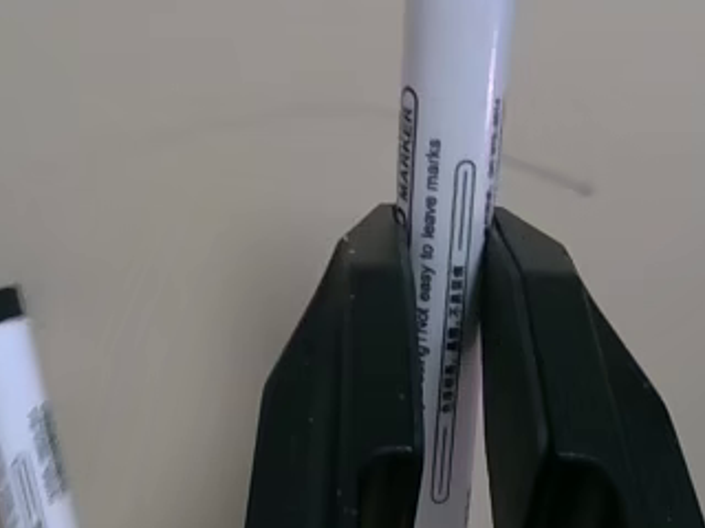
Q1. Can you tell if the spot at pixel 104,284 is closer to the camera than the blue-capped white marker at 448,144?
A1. No

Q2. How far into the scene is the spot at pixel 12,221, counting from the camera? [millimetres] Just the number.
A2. 186

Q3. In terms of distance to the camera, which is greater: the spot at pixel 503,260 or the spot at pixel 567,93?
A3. spot at pixel 567,93

